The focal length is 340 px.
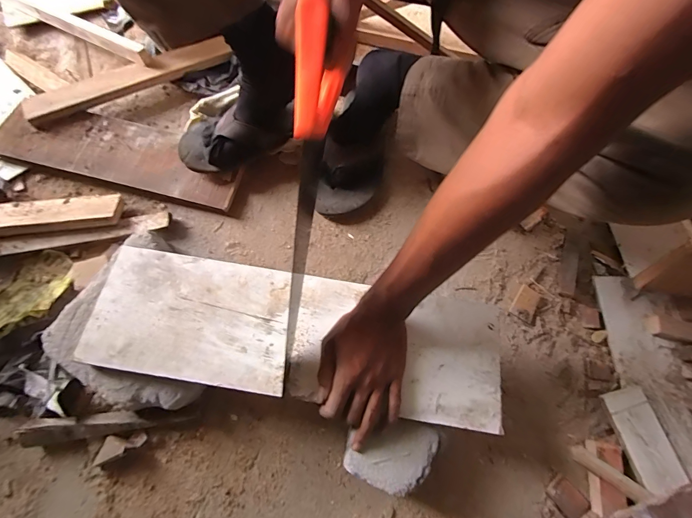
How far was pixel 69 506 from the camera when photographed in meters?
0.415

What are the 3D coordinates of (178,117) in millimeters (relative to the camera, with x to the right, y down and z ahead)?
(-307, -259, 628)

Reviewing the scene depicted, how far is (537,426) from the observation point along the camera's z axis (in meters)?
0.463

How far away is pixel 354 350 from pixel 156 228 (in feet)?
1.217

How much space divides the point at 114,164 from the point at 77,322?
27.3 centimetres

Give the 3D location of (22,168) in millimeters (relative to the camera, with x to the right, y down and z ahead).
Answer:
(-550, -153, 584)

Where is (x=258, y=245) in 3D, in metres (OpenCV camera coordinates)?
(-0.140, -0.021, 0.547)

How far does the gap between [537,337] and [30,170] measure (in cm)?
86.1

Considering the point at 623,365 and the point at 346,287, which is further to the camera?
the point at 623,365

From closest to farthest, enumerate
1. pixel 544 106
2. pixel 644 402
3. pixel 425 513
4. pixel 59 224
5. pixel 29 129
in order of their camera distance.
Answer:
pixel 544 106, pixel 425 513, pixel 644 402, pixel 59 224, pixel 29 129

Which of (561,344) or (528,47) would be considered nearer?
(528,47)

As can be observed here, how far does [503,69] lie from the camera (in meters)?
0.378

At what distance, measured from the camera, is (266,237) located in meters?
0.553

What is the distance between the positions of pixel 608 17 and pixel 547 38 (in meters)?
0.183

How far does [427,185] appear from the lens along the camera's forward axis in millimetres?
594

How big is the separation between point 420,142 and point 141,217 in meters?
0.438

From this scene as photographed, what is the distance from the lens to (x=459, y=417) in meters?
0.388

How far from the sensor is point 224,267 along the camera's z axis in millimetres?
446

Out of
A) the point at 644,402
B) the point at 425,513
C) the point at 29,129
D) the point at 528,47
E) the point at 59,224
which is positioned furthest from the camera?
the point at 29,129

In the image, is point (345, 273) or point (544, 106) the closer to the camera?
point (544, 106)

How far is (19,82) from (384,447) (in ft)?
2.945

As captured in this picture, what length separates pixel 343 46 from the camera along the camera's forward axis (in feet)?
0.942

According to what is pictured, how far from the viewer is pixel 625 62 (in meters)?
0.164
